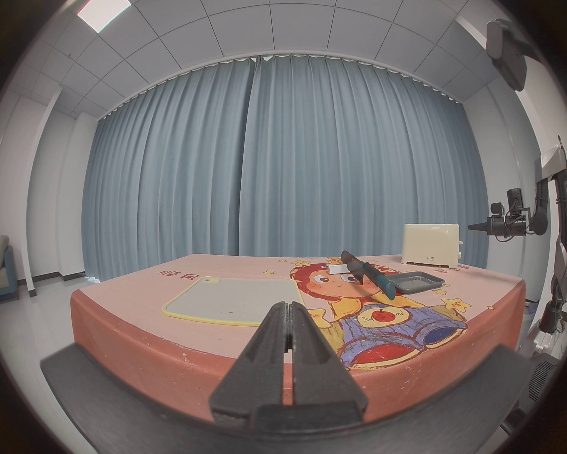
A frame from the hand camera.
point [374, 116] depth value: 1.151 meters
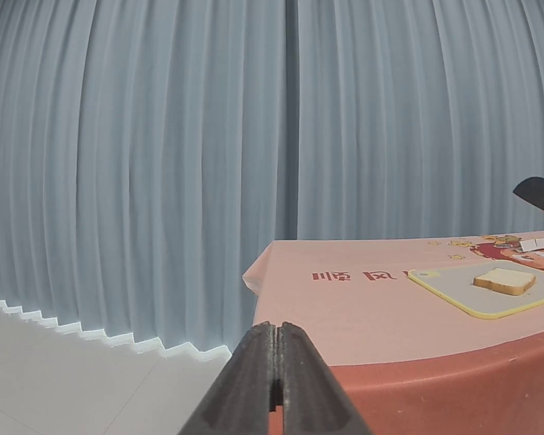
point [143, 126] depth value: 1.254 meters
